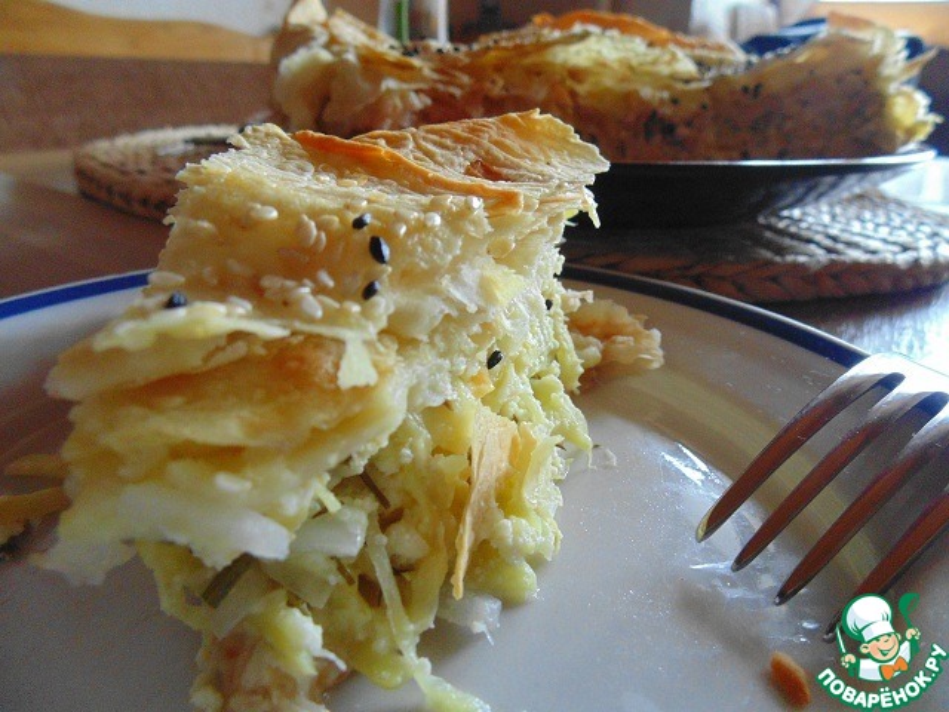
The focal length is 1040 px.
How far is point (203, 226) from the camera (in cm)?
11.9
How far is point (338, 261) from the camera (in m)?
0.12
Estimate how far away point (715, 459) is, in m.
0.16
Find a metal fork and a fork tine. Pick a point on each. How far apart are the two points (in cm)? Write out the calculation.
Metal fork: at (838, 457), depth ≈ 14.0 cm
Fork tine: at (797, 436), depth ≈ 14.5 cm
Gap across the image ≈ 0.5 cm
Depth gap = 14.5 - 14.0 = 0.5 cm
Straight-line distance = √(gap across the image² + depth gap²) = √(0.5² + 0.5²) = 0.7 cm
